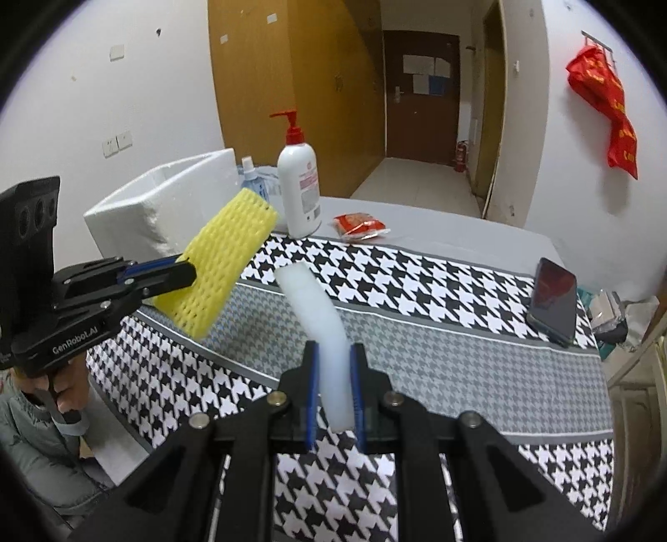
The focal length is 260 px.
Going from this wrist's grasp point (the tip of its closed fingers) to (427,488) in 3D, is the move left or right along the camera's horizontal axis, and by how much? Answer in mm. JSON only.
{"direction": "right", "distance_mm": 20}

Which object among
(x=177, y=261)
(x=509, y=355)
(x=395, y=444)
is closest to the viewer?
(x=395, y=444)

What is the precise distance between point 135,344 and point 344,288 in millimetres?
285

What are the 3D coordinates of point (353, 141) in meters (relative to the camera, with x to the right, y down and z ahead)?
(0.176, -1.294, 2.071)

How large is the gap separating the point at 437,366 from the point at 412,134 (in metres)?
3.715

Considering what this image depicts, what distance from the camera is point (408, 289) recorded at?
29.5 centimetres

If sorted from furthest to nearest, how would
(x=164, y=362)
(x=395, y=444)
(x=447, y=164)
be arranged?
(x=447, y=164), (x=164, y=362), (x=395, y=444)

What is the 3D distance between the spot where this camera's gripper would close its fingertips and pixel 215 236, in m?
0.108

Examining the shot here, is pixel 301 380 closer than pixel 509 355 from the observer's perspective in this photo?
Yes

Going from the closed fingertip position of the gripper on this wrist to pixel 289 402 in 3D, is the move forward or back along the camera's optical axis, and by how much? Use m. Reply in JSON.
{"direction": "back", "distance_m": 0.054}

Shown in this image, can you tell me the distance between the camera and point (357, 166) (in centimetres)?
234.0

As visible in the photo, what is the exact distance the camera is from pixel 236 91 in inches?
44.78

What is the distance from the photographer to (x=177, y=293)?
15.8 centimetres

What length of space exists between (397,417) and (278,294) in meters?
0.250

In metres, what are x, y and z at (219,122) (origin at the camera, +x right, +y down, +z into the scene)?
(-0.752, -1.057, 1.312)

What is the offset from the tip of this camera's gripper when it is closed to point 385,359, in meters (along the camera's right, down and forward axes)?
(0.047, 0.034, 0.099)

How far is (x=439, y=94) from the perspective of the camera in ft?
8.212

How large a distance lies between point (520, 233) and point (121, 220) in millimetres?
602

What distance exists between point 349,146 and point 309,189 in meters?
1.977

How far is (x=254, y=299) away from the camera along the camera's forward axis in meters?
0.301

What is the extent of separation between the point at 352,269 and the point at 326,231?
0.355 ft

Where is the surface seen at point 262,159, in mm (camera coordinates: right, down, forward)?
(-453, -785, 1432)

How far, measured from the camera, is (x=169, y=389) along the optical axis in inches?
8.14

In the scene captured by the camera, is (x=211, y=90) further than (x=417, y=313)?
Yes

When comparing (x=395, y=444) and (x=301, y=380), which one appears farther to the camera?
(x=301, y=380)

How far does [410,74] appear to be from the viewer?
8.058ft

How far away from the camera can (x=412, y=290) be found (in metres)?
0.293
